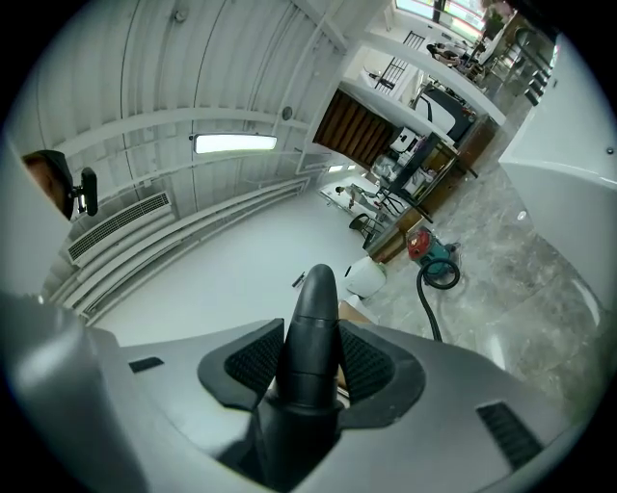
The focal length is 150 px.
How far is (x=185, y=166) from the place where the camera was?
1223 mm

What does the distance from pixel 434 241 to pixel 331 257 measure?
1.843m

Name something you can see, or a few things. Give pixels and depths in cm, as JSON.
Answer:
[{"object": "vacuum cleaner", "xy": [432, 252], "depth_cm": 104.4}]

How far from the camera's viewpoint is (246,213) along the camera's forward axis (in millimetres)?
2391

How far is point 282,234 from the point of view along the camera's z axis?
261.6cm

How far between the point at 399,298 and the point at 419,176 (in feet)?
8.185

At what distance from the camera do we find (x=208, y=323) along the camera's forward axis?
134.4 cm

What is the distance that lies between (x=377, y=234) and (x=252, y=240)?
2.748 metres

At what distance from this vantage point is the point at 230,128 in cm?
140.8

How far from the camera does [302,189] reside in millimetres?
3680

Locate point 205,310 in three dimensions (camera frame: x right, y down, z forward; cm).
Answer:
(-122.2, 72.5, 141.1)

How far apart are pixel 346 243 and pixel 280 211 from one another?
1.609 m

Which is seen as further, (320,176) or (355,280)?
(320,176)

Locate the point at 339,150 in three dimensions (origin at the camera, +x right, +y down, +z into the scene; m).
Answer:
(0.745, -2.504, 3.281)

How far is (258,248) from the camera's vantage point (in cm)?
223.3

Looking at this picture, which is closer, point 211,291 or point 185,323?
point 185,323

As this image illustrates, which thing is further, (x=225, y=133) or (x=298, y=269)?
(x=298, y=269)

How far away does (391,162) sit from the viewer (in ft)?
9.082
